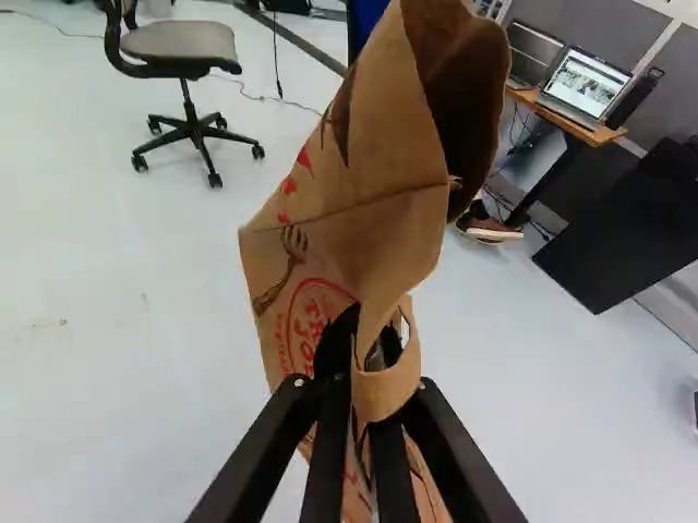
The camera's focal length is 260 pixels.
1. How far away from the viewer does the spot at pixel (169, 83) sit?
roughly 1.97 m
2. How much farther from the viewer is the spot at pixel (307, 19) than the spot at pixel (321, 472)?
roughly 4.07 m
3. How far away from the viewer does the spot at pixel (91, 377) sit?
roughly 0.80 m
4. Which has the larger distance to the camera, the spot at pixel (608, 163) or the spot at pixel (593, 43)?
the spot at pixel (608, 163)
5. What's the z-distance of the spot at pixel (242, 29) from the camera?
roughly 3.17 m
